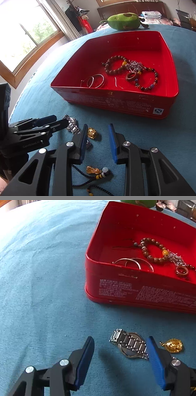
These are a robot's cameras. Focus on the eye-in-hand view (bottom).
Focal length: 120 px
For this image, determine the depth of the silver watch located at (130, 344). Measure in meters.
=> 0.127 meters
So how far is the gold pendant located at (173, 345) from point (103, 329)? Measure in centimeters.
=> 9.3 centimeters
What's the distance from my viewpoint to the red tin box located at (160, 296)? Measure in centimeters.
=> 13.0 centimeters
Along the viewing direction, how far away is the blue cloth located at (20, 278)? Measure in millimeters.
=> 177 millimeters
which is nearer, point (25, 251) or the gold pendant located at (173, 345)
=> the gold pendant located at (173, 345)
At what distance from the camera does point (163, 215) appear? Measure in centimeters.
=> 21.8 centimeters
